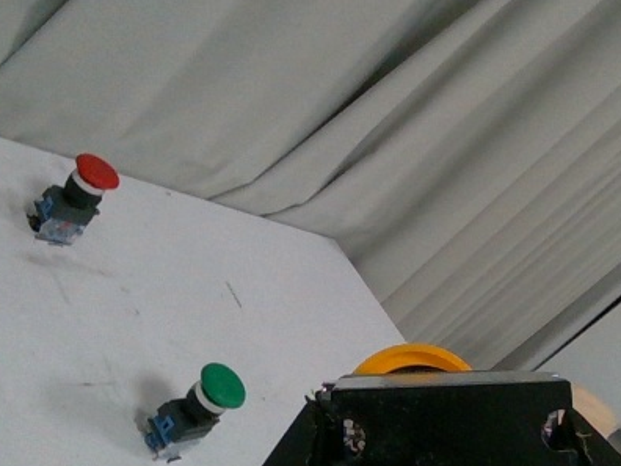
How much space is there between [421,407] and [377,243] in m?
1.09

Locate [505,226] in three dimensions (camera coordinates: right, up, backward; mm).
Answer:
(424, 14, -1326)

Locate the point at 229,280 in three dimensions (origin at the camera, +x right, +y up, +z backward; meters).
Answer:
(-0.091, -0.055, -0.735)

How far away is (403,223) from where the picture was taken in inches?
45.03

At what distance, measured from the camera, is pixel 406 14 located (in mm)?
720

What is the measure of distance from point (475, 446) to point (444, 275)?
1269mm

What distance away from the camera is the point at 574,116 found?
3.257 feet

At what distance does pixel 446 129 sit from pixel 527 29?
18.6 centimetres

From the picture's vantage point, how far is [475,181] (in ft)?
3.54

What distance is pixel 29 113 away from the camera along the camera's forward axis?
1.961 feet

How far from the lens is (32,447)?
0.40 metres

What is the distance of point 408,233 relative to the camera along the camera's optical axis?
1147 mm

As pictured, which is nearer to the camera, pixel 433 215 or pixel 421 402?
pixel 421 402

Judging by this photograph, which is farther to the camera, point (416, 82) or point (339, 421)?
point (416, 82)

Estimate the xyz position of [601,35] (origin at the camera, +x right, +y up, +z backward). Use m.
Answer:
(0.454, 0.310, -0.950)

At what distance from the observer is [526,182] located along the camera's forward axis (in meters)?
1.19

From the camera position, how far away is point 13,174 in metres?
0.59

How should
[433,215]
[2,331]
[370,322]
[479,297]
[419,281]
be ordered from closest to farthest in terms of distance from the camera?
1. [2,331]
2. [370,322]
3. [433,215]
4. [419,281]
5. [479,297]

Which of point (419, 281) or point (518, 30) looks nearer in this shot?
point (518, 30)

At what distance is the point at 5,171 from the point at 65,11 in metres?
0.15

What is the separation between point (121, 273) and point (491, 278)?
41.52 inches

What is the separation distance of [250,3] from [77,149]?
227 millimetres

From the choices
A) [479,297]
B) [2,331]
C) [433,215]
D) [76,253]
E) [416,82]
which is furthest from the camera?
[479,297]
